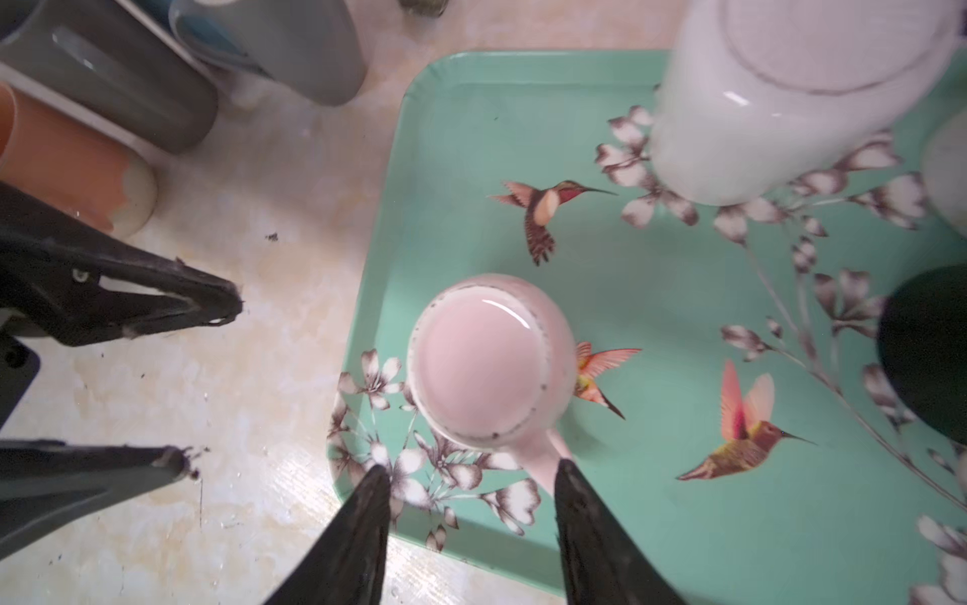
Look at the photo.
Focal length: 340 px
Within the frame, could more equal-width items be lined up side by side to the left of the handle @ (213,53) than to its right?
no

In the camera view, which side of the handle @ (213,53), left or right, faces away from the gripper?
left

